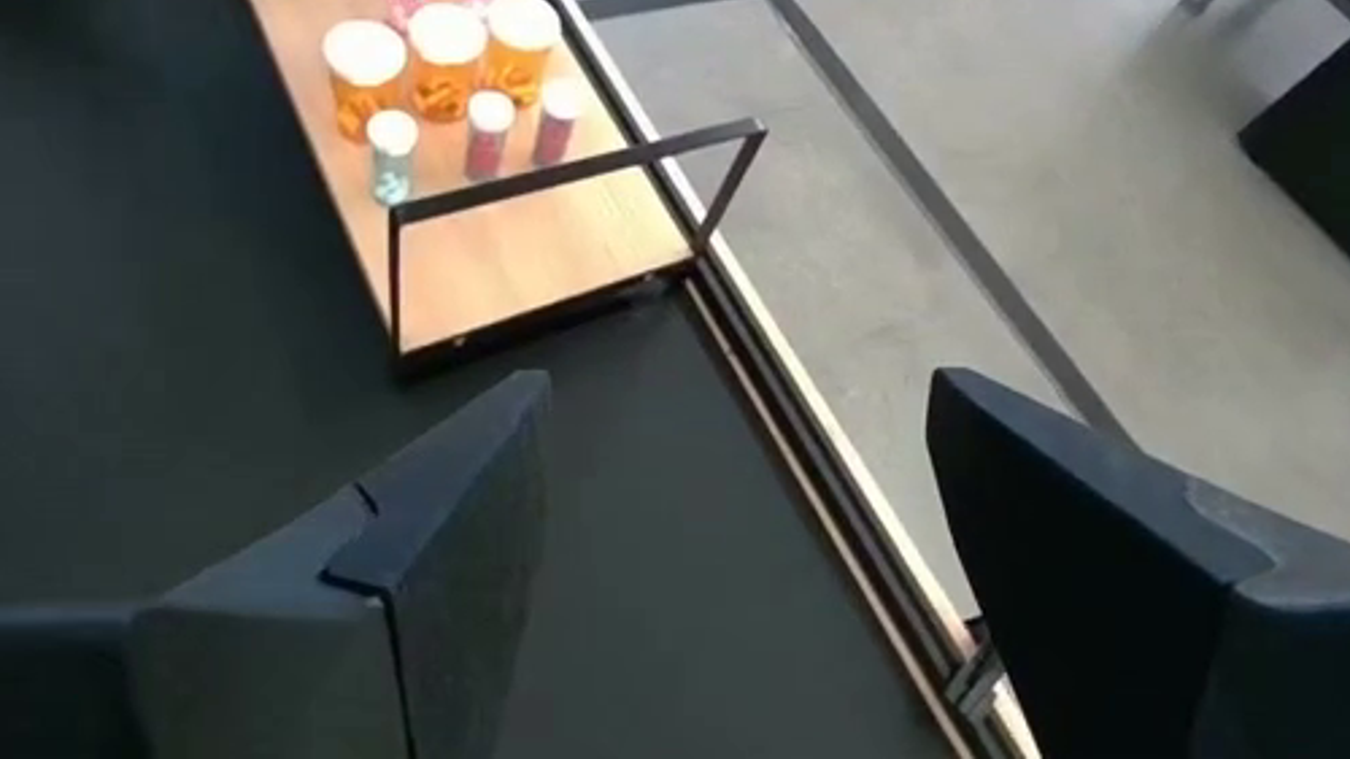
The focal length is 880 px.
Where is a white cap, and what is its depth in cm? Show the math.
Pixel: (363, 44)
Endpoints: (325, 52), (403, 52)
Apparent size = 403 - 325 = 78 px
Physical size ~ 4.3 cm
Depth = focal length * physical size / apparent size = 880 * 4.3 / 78 = 48.5 cm
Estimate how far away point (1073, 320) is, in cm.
192.3
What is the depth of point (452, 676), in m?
0.07
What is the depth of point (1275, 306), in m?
2.12
